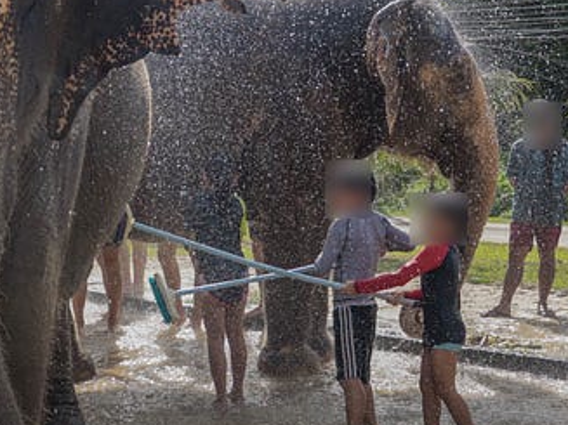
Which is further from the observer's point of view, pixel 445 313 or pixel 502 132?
pixel 502 132

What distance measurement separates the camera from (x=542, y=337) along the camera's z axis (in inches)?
328

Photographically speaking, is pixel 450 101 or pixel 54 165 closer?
pixel 54 165

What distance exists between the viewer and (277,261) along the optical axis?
7.03 meters

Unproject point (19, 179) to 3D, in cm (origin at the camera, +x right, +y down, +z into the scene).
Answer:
(-81, -10, 360)

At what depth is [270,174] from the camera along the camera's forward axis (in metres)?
7.06

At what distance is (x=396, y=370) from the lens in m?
7.21

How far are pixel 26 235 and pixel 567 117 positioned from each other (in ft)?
93.2

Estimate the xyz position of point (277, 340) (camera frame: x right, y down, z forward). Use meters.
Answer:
(-0.04, 0.74, 6.97)

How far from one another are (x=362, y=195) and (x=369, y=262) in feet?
1.00

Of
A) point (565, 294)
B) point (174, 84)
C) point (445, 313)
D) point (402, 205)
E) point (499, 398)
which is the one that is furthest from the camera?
point (402, 205)

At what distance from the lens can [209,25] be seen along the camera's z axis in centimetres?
749

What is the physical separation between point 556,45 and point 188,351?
94.4 feet

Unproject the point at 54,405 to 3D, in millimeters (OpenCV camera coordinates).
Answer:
(-1016, 859, 5246)

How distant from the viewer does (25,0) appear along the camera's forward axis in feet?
9.92

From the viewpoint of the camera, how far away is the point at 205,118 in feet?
24.0

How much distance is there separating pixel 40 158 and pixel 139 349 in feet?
14.9

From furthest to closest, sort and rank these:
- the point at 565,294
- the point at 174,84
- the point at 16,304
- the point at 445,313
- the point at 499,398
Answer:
the point at 565,294
the point at 174,84
the point at 499,398
the point at 445,313
the point at 16,304

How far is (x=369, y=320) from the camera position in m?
5.22

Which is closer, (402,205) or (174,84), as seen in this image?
(174,84)

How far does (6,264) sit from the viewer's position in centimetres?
357

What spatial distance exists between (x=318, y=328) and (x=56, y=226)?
12.1 feet

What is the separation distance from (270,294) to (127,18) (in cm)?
347
